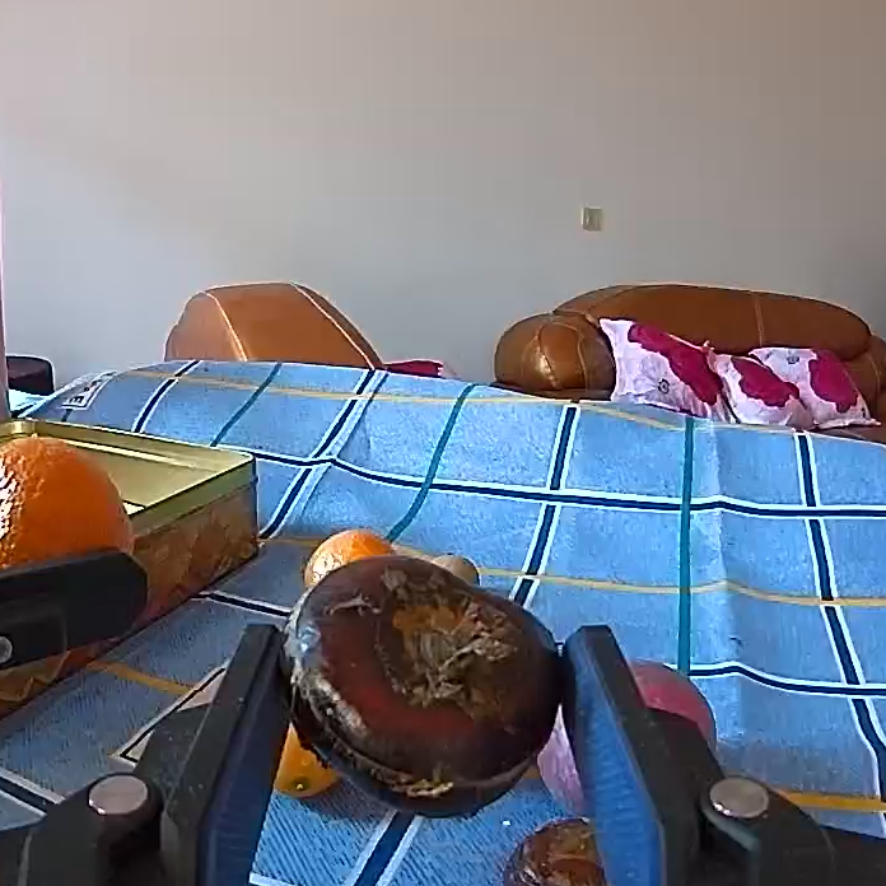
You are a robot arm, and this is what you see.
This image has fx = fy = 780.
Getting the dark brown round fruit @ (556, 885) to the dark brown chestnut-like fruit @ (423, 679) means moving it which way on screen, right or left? left
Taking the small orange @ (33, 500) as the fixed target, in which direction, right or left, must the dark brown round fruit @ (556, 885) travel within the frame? left
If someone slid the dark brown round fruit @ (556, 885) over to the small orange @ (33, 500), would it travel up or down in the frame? up
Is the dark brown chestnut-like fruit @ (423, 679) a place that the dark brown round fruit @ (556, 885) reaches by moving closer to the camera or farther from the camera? closer
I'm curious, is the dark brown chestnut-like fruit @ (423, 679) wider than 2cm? Yep
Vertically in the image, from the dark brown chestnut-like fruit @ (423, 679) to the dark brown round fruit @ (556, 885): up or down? down
